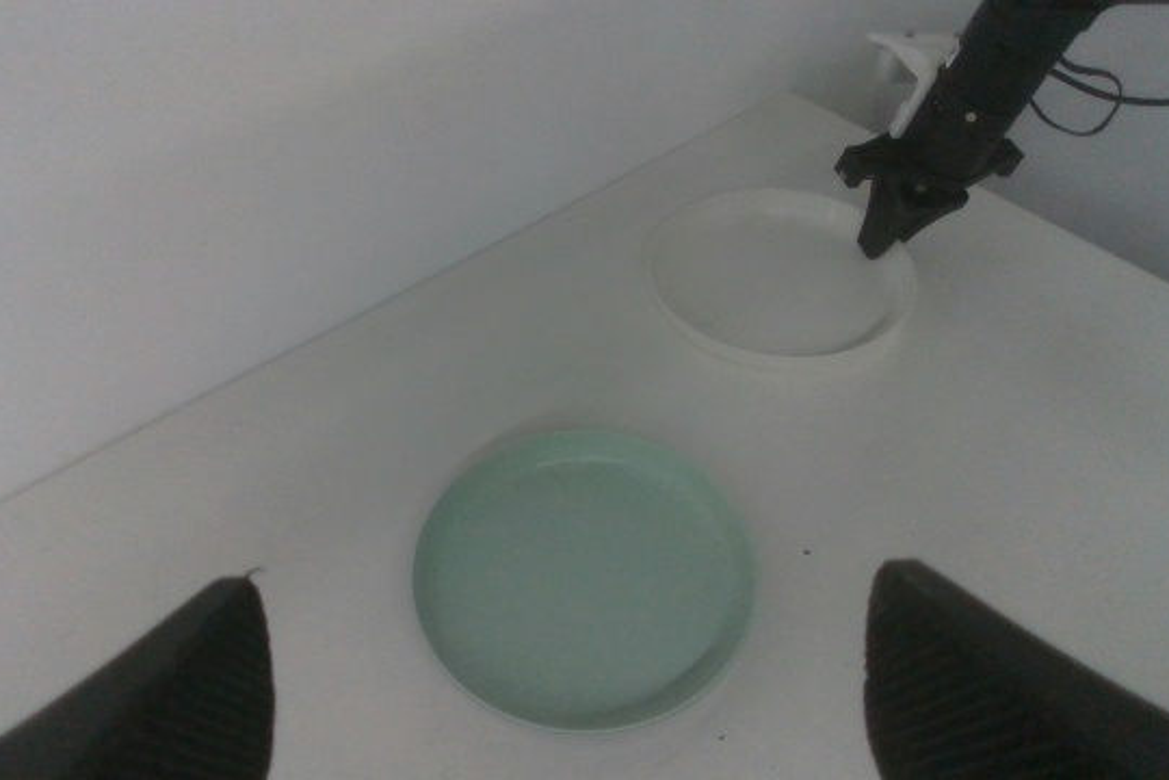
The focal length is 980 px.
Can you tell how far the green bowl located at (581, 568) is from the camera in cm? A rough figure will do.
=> about 55 centimeters
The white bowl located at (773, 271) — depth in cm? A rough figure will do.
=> about 71 centimeters
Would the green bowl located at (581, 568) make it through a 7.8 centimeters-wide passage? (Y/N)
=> N
